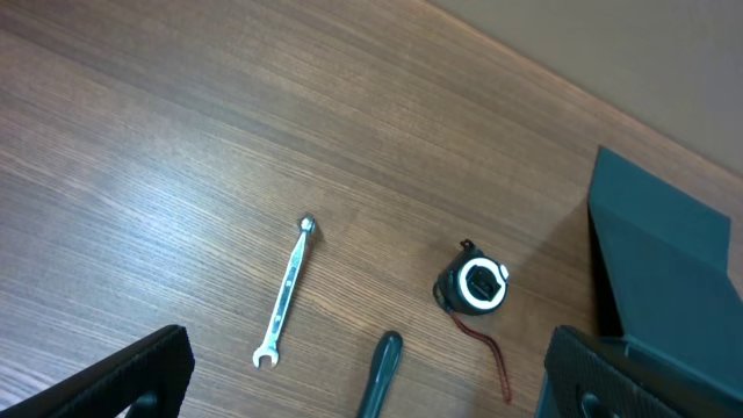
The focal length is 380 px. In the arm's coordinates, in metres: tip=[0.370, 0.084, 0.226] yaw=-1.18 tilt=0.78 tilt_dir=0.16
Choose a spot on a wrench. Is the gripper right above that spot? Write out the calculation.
Wrench: pixel (267, 350)
Going straight down, the gripper lands at: (305, 330)
Error right in the picture ≈ -0.030 m
Error up in the picture ≈ -0.016 m
Picture right, in the arm's axes = (cos(yaw), sin(yaw)) = (cos(-1.18), sin(-1.18)) = (0.381, -0.925)
Picture up, in the arm's axes = (-sin(yaw), cos(yaw)) = (0.925, 0.381)
Move = error right × picture right + error up × picture up = -0.030 × (0.381, -0.925) + (-0.016) × (0.925, 0.381) = (-0.026, 0.022) m
Goal = tip + move = (0.370, 0.084) + (-0.026, 0.022) = (0.344, 0.106) m
Distance to move = √((-0.026)² + 0.022²) = 0.034 m
Lined up (within 0.02 m)? 0.034 ≥ 0.02, so no
